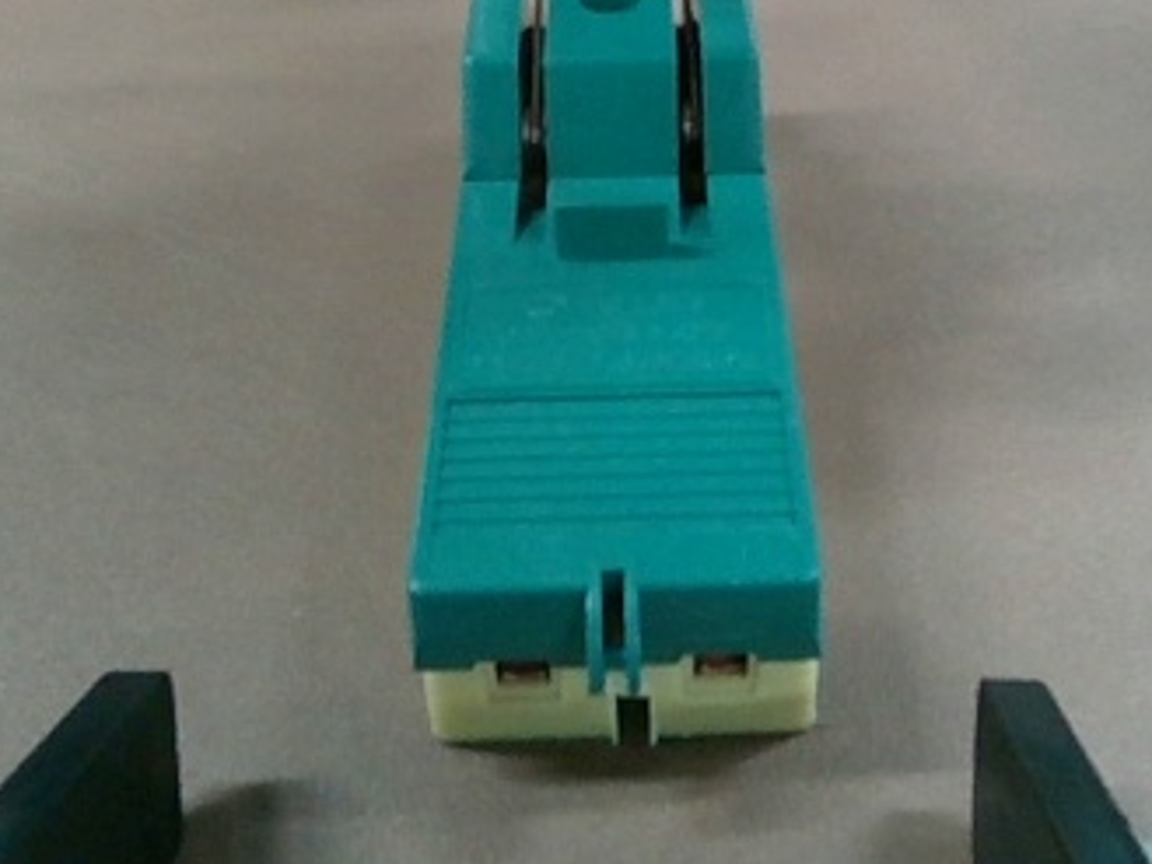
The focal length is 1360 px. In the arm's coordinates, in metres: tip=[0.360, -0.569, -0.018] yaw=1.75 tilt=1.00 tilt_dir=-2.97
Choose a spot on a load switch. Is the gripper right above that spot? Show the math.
Load switch: at (611, 404)
Where the gripper would land: (577, 754)
Error right in the picture ≈ 0.005 m
Error up in the picture ≈ 0.020 m
Picture right, in the arm's axes = (cos(yaw), sin(yaw)) = (cos(1.75), sin(1.75)) = (-0.178, 0.984)
Picture up, in the arm's axes = (-sin(yaw), cos(yaw)) = (-0.984, -0.178)
Move = error right * picture right + error up * picture up = 0.005 * (-0.178, 0.984) + 0.020 * (-0.984, -0.178) = (-0.021, 0.001) m
Target = tip + move = (0.360, -0.569) + (-0.021, 0.001) = (0.339, -0.568) m
Distance to move = sqrt((-0.021)^2 + 0.001^2) = 0.021 m
Lined up (within 0.02 m)? 0.021 >= 0.02, so no
